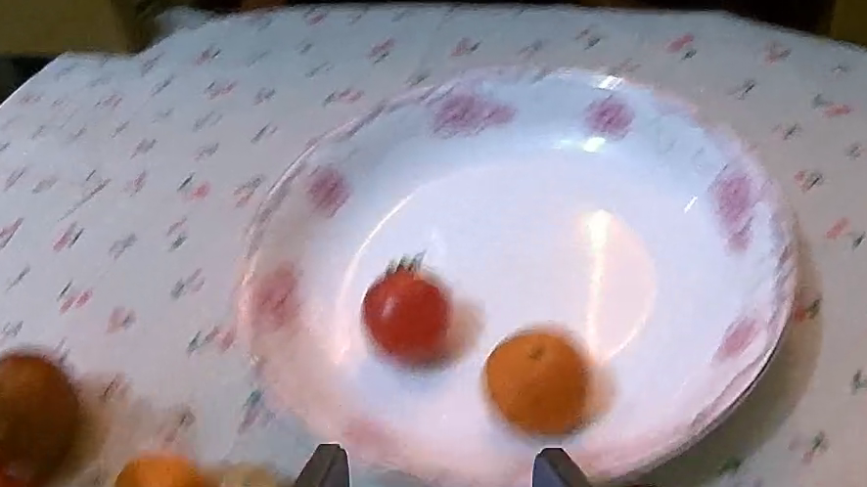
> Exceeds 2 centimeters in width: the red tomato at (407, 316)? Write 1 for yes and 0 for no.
1
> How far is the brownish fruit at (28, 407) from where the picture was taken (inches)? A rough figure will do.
8 inches
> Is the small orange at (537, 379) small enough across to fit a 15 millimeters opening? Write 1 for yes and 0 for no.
0
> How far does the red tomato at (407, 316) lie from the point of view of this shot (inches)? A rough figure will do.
9 inches
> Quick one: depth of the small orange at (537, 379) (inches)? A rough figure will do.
8 inches
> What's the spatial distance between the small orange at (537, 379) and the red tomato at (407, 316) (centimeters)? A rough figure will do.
5 centimeters
